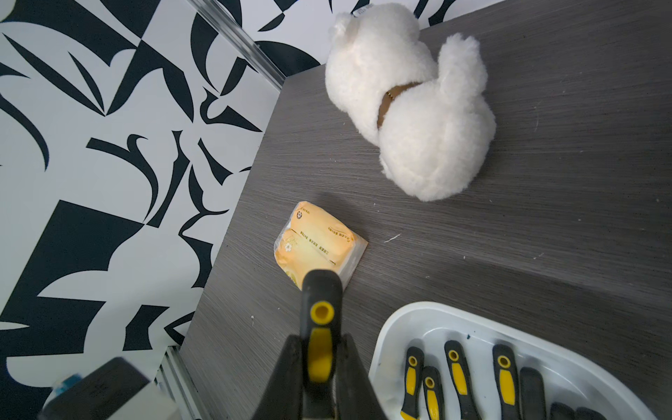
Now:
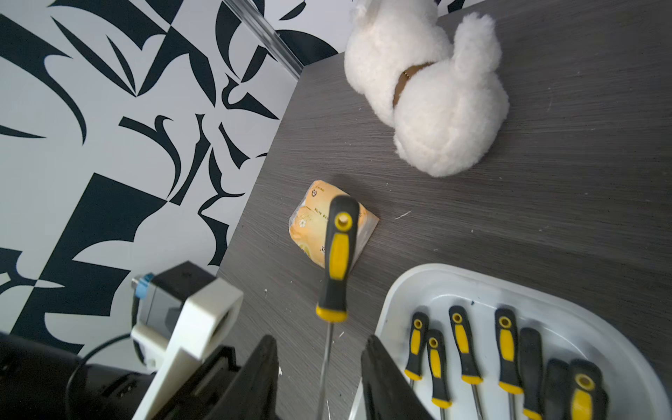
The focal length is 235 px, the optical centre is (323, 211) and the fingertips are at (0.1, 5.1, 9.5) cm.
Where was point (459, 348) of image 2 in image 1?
[456, 388]
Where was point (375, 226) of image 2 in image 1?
[364, 250]
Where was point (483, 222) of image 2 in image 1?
[475, 248]
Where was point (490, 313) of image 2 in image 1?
[487, 349]
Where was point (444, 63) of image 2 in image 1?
[429, 85]
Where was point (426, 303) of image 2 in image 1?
[420, 336]
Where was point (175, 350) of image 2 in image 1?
out of view
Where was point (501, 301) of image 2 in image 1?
[498, 337]
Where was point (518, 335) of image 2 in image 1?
[519, 376]
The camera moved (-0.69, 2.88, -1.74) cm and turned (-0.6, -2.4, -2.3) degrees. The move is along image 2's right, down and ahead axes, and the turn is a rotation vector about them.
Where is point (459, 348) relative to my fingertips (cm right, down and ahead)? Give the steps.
In image 1: (456, 388)
Lens distortion: small
With the camera's turn undone = (456, 388) rotated by (0.6, 2.4, 2.3) degrees = (461, 394)
Shift in y = 394 − 348 = 46 px
Pixels from centre = 394 − 211 = 183 px
Depth = (focal length × move down − pixels from centre × move ahead) / shift = (235 × 2.88 − 183 × (-1.74)) / 46 = (676.8 − (-318.42)) / 46 = 995.22 / 46 = 21.6 cm
Right of the camera ≈ 12.5 cm
Down from the camera ≈ 11.7 cm
From the fingertips = (right, down, depth) − fingertips = (12.5, 11.7, 21.6) − (0.1, 5.1, 9.5) = (12.4, 6.6, 12.1) cm
Between the fingers? no
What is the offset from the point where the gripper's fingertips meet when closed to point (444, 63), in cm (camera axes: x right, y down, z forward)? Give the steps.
In image 1: (429, 85)
Lens distortion: small, but non-square pixels can throw off triangulation
Depth ≈ 22.8 cm
Right of the camera ≈ 11.8 cm
Down from the camera ≈ -13.5 cm
From the fingertips = (right, down, depth) − fingertips = (11.8, -13.5, 22.8) − (0.1, 5.1, 9.5) = (11.7, -18.6, 13.3) cm
Between the fingers? no
